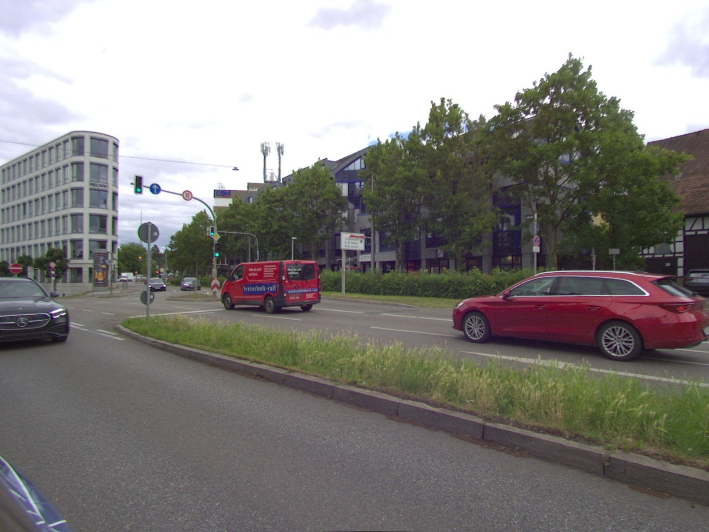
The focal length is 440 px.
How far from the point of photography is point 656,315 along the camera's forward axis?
6533mm

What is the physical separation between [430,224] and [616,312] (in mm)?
26524

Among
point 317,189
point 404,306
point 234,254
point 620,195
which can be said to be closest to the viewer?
point 404,306

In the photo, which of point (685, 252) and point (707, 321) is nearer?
point (707, 321)

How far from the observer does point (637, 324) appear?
6745 mm

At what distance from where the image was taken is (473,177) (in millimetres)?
30538

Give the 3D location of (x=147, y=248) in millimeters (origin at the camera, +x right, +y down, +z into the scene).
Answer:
(-6042, -501, 13199)

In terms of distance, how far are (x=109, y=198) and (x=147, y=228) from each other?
57921 mm

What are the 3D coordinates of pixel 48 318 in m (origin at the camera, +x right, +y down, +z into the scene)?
(-7.35, 1.23, 10.95)

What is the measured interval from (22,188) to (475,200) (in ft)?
247

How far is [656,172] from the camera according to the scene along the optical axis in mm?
21872

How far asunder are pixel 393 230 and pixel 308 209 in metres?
14.5

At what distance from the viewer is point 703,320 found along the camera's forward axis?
6.16 m

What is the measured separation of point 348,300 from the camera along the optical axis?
23342 mm

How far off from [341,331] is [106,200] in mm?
62027

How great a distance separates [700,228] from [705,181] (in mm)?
4220

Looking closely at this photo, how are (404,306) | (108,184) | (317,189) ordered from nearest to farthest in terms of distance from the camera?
(404,306) → (317,189) → (108,184)

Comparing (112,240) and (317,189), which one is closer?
(317,189)

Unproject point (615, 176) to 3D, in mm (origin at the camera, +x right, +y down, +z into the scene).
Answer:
(15349, -5140, 25384)

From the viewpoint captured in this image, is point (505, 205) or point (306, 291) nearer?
point (306, 291)

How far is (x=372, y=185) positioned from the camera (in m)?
40.8

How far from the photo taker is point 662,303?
659 centimetres

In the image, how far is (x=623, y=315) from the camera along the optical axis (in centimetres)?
687
